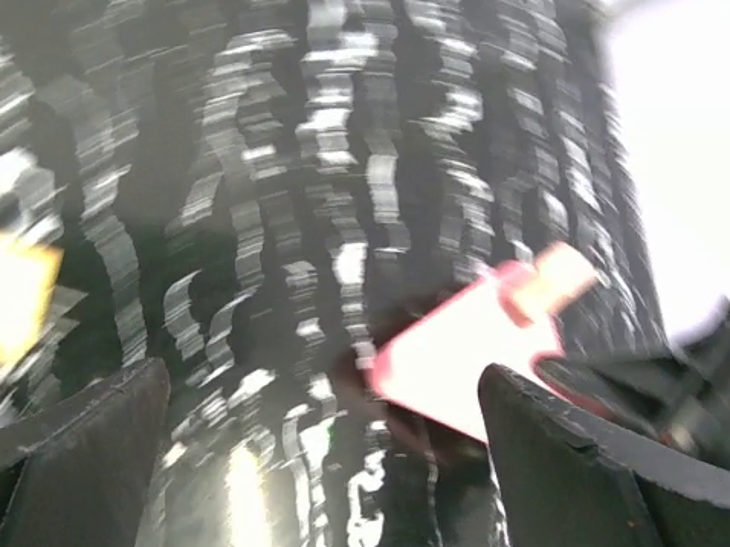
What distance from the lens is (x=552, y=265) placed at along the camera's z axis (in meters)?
0.370

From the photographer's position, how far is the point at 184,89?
327 millimetres

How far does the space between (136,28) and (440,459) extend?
0.307m

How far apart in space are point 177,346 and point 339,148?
172mm

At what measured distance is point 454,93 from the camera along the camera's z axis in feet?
1.584

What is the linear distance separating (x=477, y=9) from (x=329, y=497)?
0.429 metres

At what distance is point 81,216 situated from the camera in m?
0.274

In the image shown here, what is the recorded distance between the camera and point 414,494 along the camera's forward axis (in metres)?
0.354

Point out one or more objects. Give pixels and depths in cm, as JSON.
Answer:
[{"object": "socket", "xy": [466, 355], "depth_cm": 35.6}]

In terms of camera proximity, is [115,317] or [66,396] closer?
[66,396]

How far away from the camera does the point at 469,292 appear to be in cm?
38.5

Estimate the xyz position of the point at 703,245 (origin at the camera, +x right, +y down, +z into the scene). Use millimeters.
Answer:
(343, -28, 623)

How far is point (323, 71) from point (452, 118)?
12.3cm

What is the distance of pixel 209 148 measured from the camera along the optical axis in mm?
327

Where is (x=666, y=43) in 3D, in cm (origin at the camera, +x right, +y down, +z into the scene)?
(32.3, -24.6, 66.6)

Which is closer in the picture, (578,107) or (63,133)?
(63,133)

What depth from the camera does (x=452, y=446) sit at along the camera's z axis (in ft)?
1.258

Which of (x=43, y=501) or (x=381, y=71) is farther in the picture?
(x=381, y=71)
